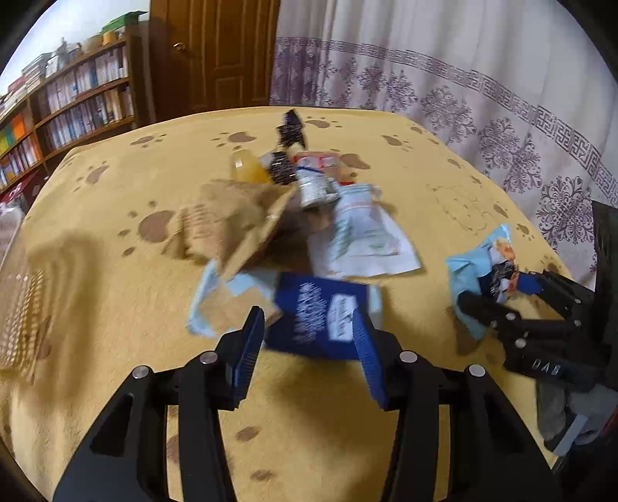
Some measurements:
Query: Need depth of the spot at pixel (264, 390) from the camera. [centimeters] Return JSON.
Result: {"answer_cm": 11.9}
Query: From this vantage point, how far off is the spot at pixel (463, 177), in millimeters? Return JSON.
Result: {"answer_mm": 330}
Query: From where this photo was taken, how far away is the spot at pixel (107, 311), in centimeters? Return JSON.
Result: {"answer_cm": 12.7}
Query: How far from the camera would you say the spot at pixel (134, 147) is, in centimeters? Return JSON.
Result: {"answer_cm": 27.5}
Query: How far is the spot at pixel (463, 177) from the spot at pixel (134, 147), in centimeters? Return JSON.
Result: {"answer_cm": 54.6}
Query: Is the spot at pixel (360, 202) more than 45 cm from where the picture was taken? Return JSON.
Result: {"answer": false}
